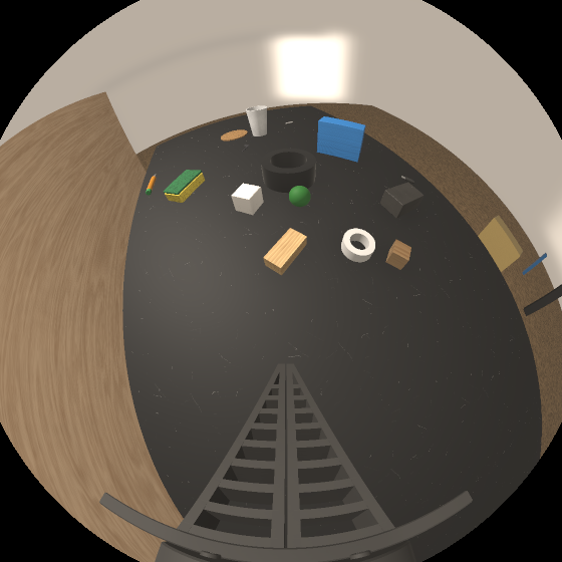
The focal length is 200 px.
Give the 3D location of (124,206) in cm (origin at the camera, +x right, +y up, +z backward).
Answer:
(-55.6, 26.6, -50.5)

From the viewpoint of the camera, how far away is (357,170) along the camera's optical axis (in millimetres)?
401

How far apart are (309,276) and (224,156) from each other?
0.450 meters

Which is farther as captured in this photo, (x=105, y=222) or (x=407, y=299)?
(x=105, y=222)

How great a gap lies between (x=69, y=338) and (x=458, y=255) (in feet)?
2.511

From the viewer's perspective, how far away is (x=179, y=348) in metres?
0.242

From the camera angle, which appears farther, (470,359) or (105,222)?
(105,222)

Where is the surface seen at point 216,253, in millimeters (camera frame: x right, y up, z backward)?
(-107, 46, -309)

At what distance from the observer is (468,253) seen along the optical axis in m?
0.281

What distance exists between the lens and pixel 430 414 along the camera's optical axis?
0.172m

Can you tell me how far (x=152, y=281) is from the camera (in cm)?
29.5

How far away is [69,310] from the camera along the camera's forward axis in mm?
213

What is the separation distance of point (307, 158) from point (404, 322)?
35.5 cm

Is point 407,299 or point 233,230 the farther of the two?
point 233,230

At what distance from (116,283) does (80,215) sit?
0.695ft

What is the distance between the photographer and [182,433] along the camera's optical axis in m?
0.186

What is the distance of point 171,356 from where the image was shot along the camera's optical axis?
0.776 ft
